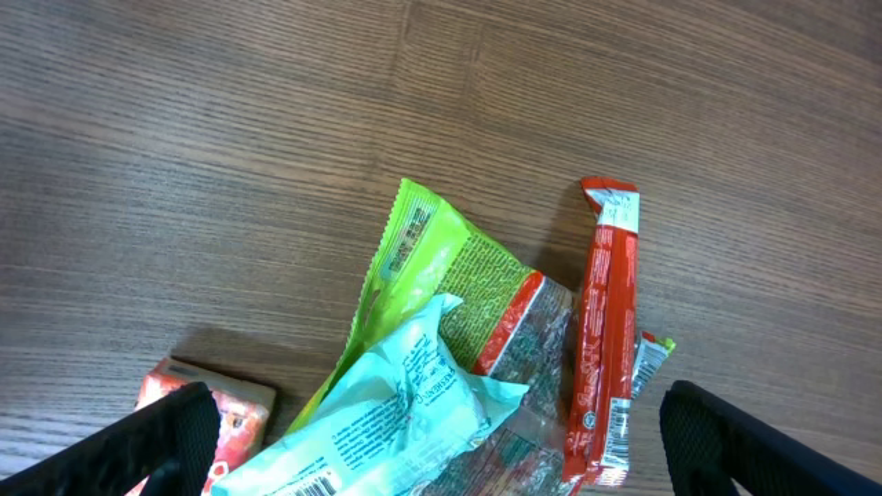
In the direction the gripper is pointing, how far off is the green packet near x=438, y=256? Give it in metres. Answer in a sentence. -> Along where the gripper points, the separation between its tips and the green packet near x=438, y=256 is 0.117 m.
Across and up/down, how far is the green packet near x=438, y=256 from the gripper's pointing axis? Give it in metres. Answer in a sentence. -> The in-plane displacement from the gripper axis to the green packet near x=438, y=256 amounts to 0.001 m left and 0.024 m down.
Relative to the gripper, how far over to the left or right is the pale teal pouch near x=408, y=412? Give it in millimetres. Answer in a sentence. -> The sideways correction needed to align the end effector with the pale teal pouch near x=408, y=412 is 12 mm left.
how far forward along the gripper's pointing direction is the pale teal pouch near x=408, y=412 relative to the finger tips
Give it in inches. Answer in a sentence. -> To be level with the pale teal pouch near x=408, y=412, the gripper must still advance 2.4 in.
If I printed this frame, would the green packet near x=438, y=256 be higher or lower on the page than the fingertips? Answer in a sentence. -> In the frame, the green packet near x=438, y=256 appears higher than the fingertips.
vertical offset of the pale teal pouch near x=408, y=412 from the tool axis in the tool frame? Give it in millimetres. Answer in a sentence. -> The up/down move of the end effector in its own frame that lines it up with the pale teal pouch near x=408, y=412 is 65 mm down.
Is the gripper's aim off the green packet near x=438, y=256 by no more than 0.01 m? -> no
